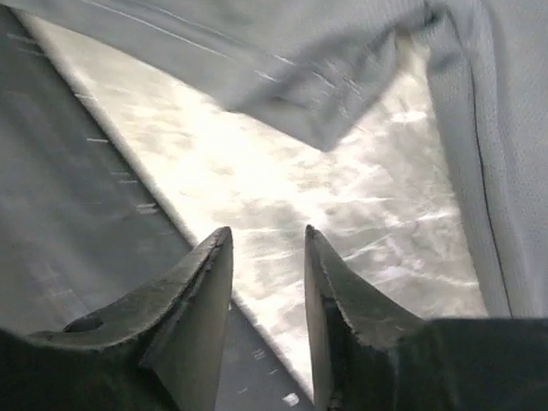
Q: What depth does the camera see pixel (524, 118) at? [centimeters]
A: 14.3
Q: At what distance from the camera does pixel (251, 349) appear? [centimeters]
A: 20.3
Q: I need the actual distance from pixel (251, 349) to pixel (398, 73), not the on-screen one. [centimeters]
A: 12.8
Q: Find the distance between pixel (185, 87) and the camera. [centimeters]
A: 16.7
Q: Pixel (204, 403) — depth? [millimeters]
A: 100
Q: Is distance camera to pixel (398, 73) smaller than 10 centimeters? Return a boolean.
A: false
